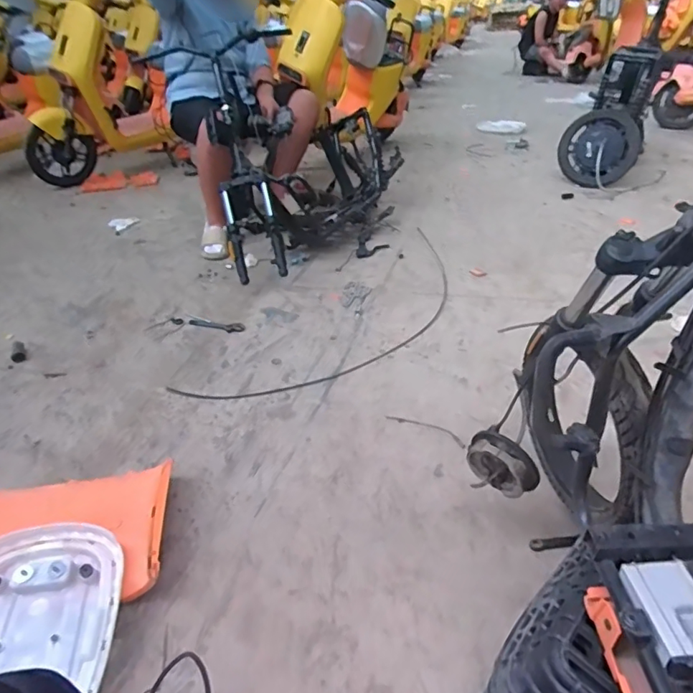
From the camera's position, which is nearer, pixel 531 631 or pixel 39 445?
pixel 531 631

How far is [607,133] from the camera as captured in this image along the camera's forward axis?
2.438m

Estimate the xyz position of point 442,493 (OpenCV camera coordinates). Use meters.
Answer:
(0.196, 0.302, 1.025)

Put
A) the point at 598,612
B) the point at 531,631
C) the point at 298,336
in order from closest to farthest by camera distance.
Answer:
the point at 598,612 < the point at 531,631 < the point at 298,336

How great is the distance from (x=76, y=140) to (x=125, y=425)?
1.783 m

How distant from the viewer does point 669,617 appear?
509 millimetres

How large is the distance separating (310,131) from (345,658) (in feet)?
6.162

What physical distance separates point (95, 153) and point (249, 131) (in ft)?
3.877

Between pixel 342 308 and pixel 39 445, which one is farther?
pixel 342 308

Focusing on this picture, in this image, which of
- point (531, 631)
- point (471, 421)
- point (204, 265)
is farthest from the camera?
point (204, 265)

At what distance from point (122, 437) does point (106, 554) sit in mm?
359

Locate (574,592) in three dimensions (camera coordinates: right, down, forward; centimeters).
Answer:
(28.3, 30.6, 62.3)

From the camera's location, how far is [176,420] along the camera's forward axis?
117.5 cm

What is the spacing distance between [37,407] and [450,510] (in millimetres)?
954

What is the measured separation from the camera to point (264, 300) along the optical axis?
1626 millimetres

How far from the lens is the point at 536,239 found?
1.930m

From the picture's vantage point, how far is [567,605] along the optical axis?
61.1cm

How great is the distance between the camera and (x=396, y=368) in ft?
4.442

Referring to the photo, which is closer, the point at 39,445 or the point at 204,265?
the point at 39,445

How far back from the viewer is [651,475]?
1.975ft

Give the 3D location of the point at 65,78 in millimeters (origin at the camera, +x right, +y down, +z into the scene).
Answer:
(-1261, -1203, 2249)

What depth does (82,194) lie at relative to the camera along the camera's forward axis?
7.142ft

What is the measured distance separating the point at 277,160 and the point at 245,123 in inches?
11.20
